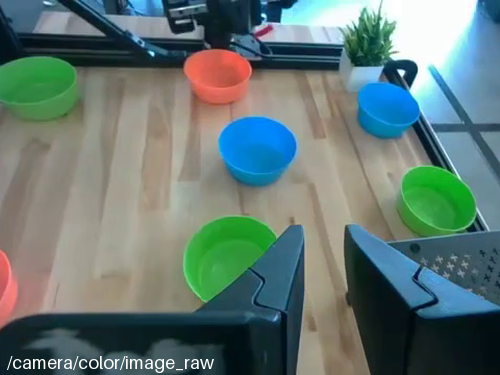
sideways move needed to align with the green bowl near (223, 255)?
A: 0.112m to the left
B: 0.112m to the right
A
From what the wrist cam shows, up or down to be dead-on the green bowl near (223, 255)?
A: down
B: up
A
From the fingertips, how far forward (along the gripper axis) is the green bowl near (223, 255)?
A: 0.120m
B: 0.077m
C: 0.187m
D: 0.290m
D
